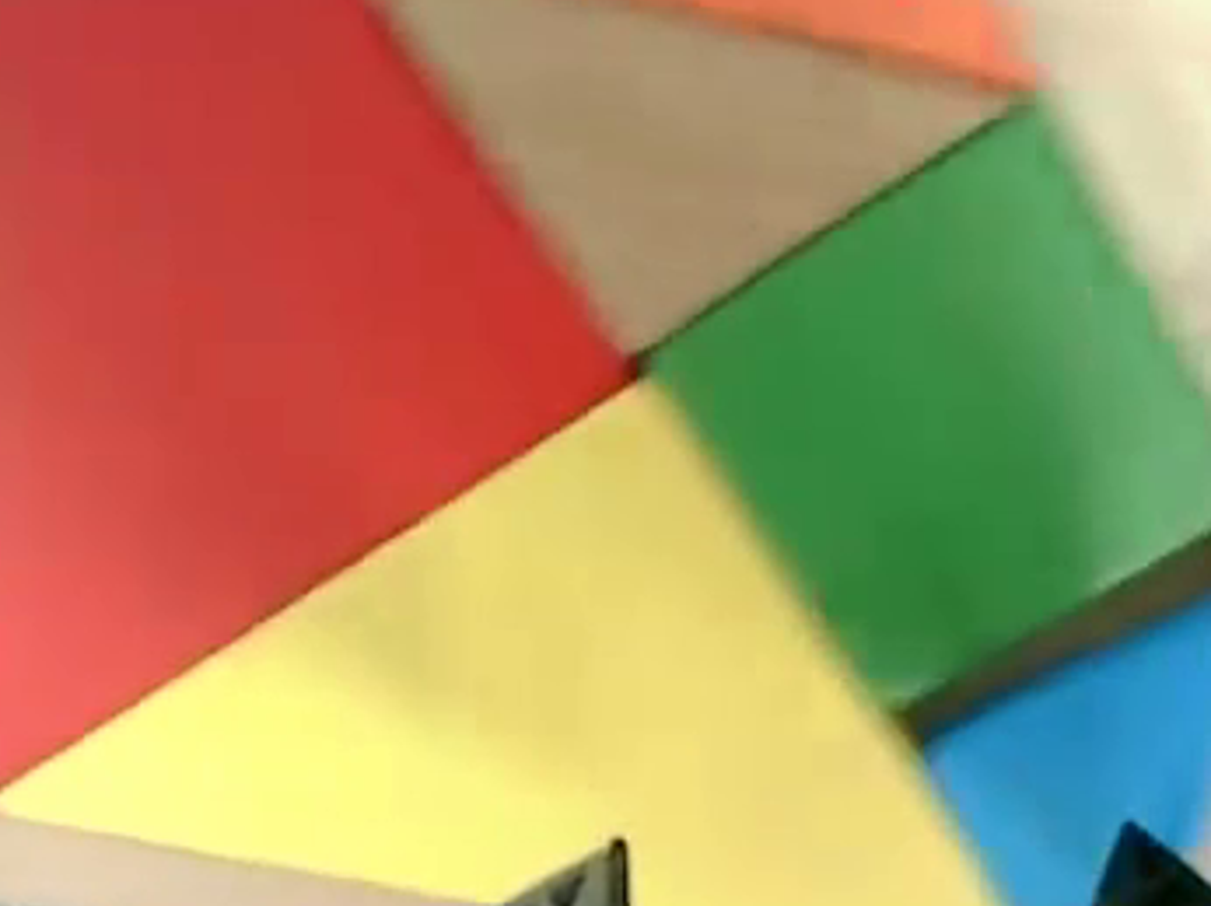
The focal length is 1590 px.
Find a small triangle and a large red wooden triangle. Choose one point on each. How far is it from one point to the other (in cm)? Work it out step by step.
Small triangle: pixel (677, 145), depth ~ 10.2 cm
Large red wooden triangle: pixel (264, 313), depth ~ 10.8 cm
Offset in the image plane ~ 3.0 cm
Depth offset = 10.8 - 10.2 = 0.6 cm
Straight-line distance = sqrt(offset in the image plane**2 + depth offset**2) = sqrt(3.0**2 + 0.6**2) = 3.1 cm
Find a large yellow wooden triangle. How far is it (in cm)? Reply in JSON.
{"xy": [575, 662], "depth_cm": 12.2}
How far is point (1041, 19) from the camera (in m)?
0.101
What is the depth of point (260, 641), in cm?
12.1
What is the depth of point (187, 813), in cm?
13.0
